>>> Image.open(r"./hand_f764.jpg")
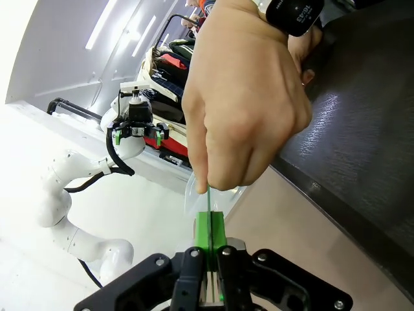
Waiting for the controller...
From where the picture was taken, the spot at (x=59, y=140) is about five feet away.
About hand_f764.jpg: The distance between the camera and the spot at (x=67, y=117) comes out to seven feet.
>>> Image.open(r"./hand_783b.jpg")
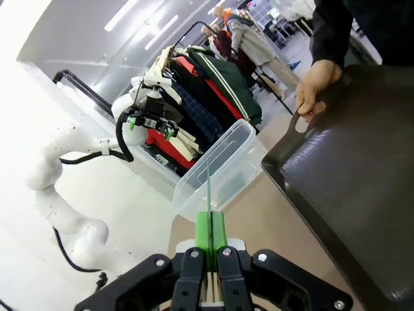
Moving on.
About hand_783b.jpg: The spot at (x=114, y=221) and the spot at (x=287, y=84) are nine feet apart.
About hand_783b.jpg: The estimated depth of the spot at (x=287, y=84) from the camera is ten feet.
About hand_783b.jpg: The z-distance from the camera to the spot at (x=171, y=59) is six feet.
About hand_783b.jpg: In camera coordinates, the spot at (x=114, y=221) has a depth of six feet.
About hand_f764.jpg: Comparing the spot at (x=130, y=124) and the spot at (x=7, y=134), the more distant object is the spot at (x=7, y=134).
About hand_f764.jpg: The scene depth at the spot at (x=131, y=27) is twelve feet.
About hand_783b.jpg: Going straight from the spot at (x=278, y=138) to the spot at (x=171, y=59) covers four feet.
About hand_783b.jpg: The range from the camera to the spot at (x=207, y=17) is twenty feet.
